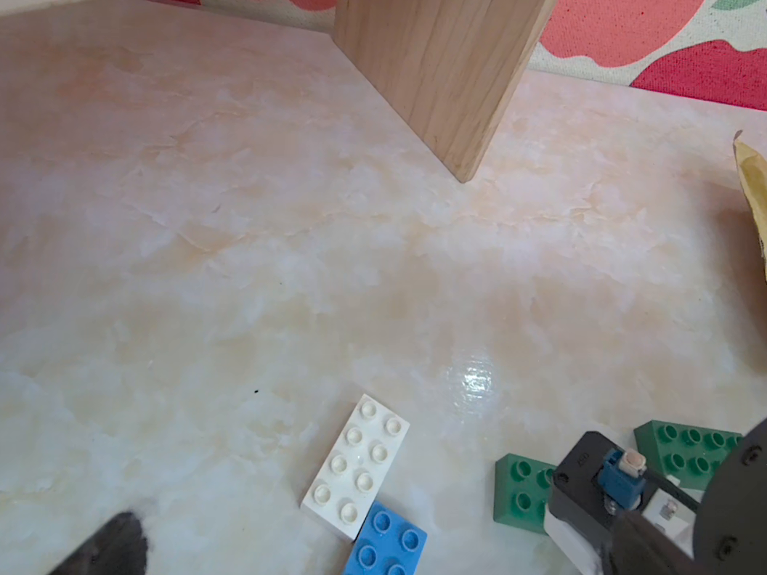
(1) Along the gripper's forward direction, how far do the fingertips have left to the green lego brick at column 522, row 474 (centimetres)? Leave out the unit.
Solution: 13.1
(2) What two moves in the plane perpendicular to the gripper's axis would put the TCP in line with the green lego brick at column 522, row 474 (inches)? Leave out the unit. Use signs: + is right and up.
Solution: 3.1, -5.4
